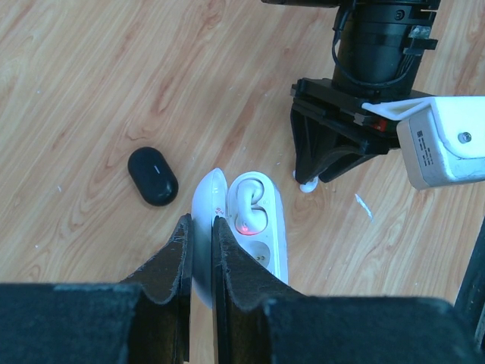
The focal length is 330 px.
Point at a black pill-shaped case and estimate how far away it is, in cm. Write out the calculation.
Position in the image: (148, 168)
Edges: (138, 149), (168, 203)
Span in pixels = √((168 − 138)² + (203 − 149)²) = 62 px
Real span ≈ 6.5 cm
Depth = focal length × real span ÷ span in pixels = 330 × 6.5 ÷ 62 = 34.6 cm
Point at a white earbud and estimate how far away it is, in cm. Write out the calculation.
Position in the image: (251, 220)
Edges: (251, 179), (251, 234)
Span in pixels = 234 − 179 = 55 px
Real span ≈ 2.6 cm
Depth = focal length × real span ÷ span in pixels = 330 × 2.6 ÷ 55 = 15.6 cm
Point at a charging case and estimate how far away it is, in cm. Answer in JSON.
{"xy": [216, 197], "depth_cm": 14.6}
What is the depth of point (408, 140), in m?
0.19
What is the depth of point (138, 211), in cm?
34.9
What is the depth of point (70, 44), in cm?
40.5
